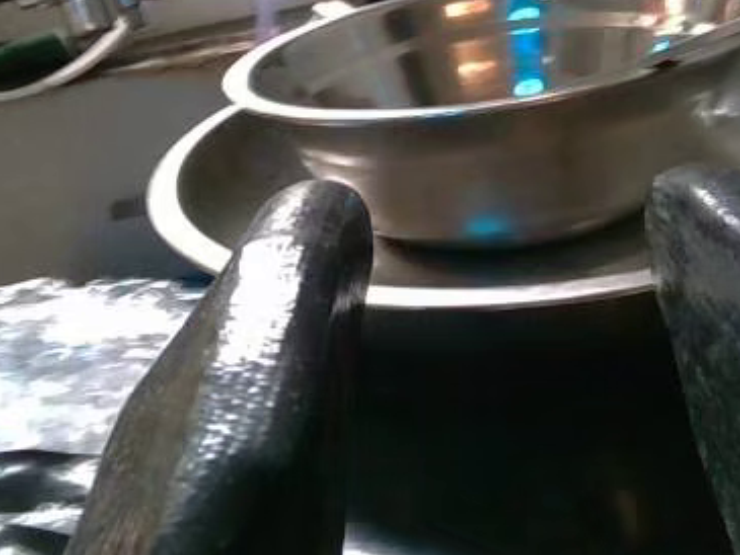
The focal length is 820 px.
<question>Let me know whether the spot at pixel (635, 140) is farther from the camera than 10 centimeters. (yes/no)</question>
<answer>Yes</answer>
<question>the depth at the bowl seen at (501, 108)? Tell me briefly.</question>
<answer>Maybe 15.2 centimeters.</answer>
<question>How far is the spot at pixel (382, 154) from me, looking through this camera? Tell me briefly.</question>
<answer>The spot at pixel (382, 154) sits about 17.5 centimeters away.</answer>
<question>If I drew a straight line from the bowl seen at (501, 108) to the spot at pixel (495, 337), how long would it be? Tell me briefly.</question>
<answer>Somewhere around 4.3 centimeters.</answer>
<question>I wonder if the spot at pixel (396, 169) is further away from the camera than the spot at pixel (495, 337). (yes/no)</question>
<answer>Yes</answer>
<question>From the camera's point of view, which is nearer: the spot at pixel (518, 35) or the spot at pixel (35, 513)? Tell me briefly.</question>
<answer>The spot at pixel (35, 513) is closer.</answer>
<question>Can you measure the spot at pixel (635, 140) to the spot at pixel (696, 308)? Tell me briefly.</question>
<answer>9.7 centimeters</answer>
